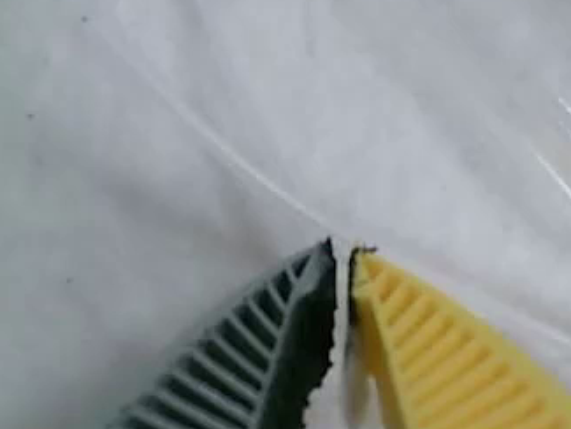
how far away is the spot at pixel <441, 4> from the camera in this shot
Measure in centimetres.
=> around 13.5 cm
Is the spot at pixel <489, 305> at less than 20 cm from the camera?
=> yes
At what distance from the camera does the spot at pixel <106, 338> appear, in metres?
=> around 0.142 m
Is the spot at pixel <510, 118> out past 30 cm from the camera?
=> no
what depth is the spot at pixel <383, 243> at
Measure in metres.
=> around 0.135 m
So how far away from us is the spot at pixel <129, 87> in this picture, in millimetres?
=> around 144 mm
